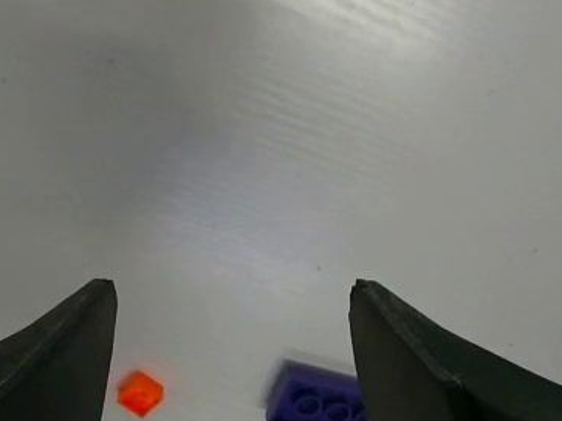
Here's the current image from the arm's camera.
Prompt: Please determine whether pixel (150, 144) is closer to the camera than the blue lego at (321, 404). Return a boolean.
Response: True

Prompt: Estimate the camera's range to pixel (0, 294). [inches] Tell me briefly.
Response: Approximately 10.3 inches.

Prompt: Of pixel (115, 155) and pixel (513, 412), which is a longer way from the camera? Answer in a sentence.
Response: Pixel (115, 155), it's more distant.

